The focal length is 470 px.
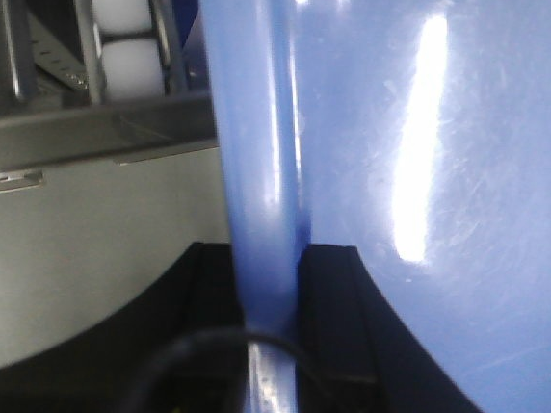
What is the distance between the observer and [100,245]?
1.032 m

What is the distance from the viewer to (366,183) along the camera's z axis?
161 millimetres

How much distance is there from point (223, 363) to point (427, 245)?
0.391 feet

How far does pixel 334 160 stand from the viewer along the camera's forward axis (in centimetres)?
15.6

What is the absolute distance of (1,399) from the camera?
0.057m

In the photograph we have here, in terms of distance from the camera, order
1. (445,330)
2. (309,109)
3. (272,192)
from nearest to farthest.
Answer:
(272,192) → (309,109) → (445,330)

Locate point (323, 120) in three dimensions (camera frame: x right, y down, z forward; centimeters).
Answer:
(1.5, -2.7, 15.1)

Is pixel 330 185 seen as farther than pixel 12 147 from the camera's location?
No

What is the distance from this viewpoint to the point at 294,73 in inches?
5.72

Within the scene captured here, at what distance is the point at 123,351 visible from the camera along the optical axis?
7.0 centimetres

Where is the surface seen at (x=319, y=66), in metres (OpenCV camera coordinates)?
(0.013, -0.043, 0.145)

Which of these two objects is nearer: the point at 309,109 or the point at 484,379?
the point at 309,109

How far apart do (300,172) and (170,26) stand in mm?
118

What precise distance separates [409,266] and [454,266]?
1.6cm

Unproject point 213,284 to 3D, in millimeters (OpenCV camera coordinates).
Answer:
(-12, 15, 94)

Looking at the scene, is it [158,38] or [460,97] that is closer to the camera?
[460,97]

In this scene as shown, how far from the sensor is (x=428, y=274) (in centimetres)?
17.9

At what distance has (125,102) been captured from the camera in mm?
208

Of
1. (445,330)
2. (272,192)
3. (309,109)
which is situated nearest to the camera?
(272,192)

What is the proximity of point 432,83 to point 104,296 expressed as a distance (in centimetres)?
106.2

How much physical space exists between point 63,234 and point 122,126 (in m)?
0.953

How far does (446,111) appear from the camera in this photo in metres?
0.155
